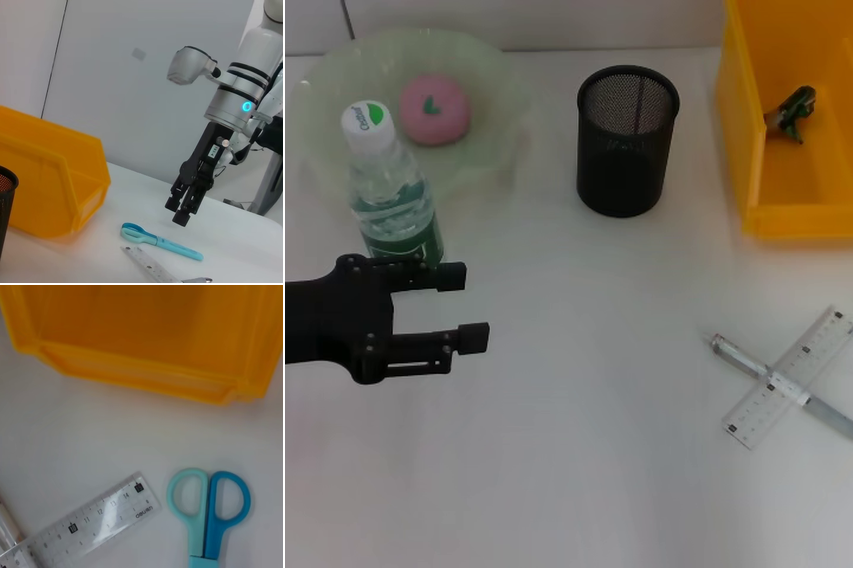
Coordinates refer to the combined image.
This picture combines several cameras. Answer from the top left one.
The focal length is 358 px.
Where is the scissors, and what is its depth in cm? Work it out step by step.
Pixel: (159, 240)
Opposite edges: (121, 228), (203, 256)
Span in the image = √((203 - 121)² + (256 - 228)²) = 87 px
Physical span ≈ 12.5 cm
Depth = focal length × physical span / span in the image = 358 × 12.5 / 87 = 51.4 cm
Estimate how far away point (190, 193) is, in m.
0.575
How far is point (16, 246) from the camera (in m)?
0.441
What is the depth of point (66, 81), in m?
0.890
